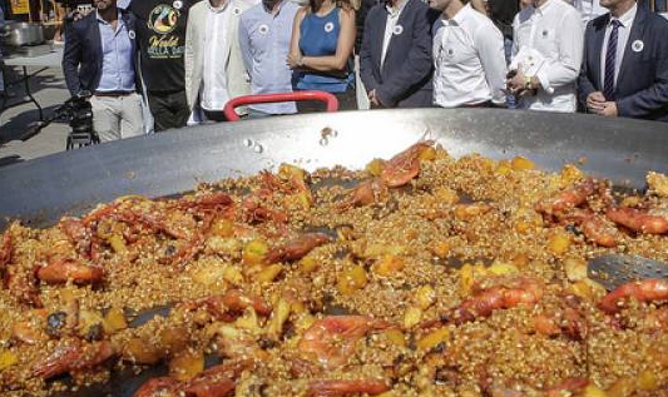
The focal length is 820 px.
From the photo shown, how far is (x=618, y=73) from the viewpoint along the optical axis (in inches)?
237

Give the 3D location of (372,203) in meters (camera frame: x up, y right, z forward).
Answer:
(-0.03, 0.25, 5.28)

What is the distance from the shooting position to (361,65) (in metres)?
7.33

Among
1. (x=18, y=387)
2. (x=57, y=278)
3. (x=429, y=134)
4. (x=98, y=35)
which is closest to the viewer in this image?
(x=18, y=387)

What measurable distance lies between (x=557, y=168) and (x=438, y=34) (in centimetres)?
175

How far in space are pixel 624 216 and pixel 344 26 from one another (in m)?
3.42

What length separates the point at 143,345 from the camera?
372 centimetres

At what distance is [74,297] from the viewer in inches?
170

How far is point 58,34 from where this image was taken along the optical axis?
18.0 m

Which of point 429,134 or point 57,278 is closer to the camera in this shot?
point 57,278

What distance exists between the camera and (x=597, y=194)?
4.95 meters

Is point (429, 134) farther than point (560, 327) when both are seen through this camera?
Yes

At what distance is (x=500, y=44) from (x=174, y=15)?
10.9ft

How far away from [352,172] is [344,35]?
6.25ft

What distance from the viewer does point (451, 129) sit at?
5877mm

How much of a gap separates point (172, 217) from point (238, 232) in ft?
1.44

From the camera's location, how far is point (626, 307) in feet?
12.3

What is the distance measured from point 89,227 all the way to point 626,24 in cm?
405

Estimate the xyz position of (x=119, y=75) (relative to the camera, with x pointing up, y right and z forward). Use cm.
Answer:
(118, -205, 793)

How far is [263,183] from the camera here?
217 inches

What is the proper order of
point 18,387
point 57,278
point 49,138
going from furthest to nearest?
point 49,138
point 57,278
point 18,387

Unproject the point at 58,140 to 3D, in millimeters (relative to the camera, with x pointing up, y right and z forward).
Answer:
(775, -3692, 11143)

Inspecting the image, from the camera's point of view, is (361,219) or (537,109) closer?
(361,219)
